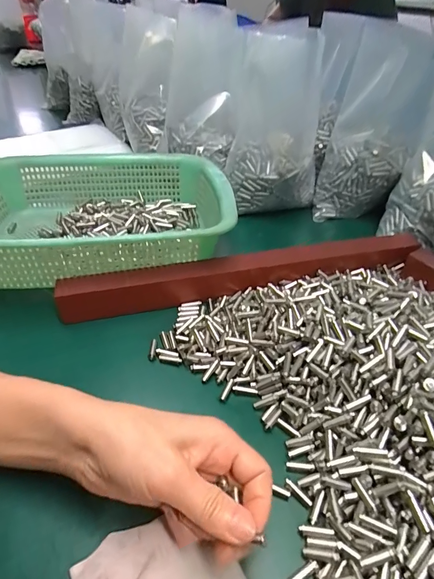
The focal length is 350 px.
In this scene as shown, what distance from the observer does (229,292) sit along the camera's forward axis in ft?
1.25

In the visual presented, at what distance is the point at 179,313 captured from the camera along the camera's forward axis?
36.3 centimetres

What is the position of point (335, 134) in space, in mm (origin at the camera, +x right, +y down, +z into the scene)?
(168, -220, 502)

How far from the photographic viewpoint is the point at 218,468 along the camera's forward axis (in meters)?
0.21

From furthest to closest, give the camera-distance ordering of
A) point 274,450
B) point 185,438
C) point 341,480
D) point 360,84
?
1. point 360,84
2. point 274,450
3. point 341,480
4. point 185,438

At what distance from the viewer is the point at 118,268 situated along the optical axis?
35.6 cm

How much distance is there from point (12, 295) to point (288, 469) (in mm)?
308

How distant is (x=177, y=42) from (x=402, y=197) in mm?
376

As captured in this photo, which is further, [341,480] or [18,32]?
[18,32]

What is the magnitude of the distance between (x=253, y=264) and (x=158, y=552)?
254mm

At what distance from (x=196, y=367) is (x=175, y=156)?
0.32m

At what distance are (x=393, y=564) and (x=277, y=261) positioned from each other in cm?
26.0

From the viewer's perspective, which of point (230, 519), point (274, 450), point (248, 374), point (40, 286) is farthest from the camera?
point (40, 286)

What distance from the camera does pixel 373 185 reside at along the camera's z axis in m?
0.47

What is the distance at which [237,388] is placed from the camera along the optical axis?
0.980ft

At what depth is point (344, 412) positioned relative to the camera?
254 millimetres

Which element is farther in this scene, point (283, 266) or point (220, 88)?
point (220, 88)

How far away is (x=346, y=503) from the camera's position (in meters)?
0.23

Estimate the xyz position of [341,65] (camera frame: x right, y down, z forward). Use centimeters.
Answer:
(17.3, -31.1, 49.3)

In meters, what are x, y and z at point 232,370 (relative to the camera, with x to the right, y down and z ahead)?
(0.014, 0.070, 0.305)

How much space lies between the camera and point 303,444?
26.1 centimetres

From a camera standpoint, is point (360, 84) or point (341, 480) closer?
point (341, 480)

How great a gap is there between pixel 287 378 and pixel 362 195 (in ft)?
1.03
